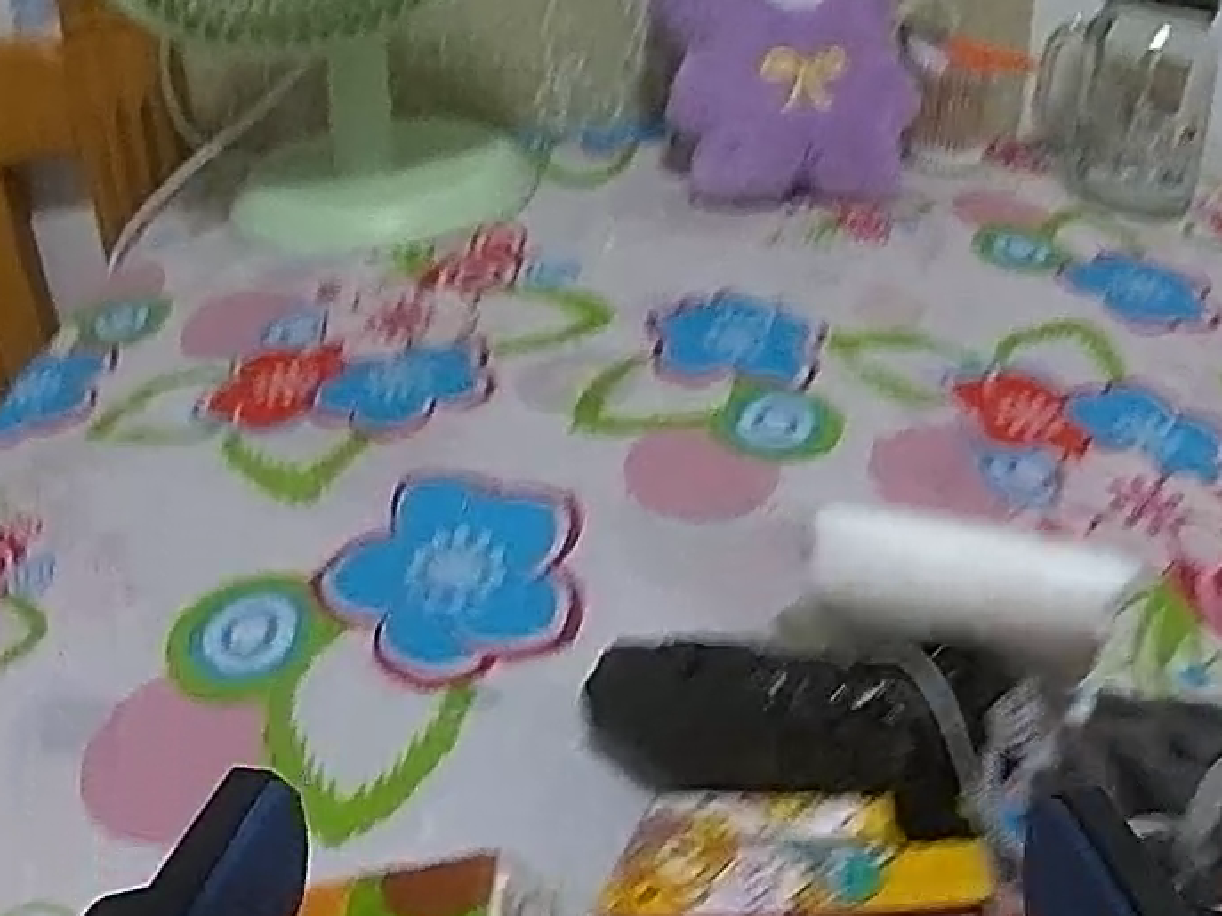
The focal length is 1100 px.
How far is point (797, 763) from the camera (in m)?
0.236
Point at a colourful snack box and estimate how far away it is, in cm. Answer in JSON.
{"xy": [790, 888], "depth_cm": 19.5}
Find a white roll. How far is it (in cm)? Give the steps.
Position in the image: (968, 577)
Edges: (812, 554), (1112, 614)
Size in the image = sqrt((1112 - 812)^2 + (614 - 554)^2) = 306 px
True size ≈ 6.5 cm
Depth = focal length * true size / size in the image = 1100 * 6.5 / 306 = 23.4 cm
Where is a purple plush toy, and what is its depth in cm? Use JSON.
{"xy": [790, 52], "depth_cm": 54.4}
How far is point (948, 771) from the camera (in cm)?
22.7
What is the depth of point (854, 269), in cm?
51.3
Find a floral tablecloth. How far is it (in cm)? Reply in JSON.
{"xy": [470, 354], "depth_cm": 44.5}
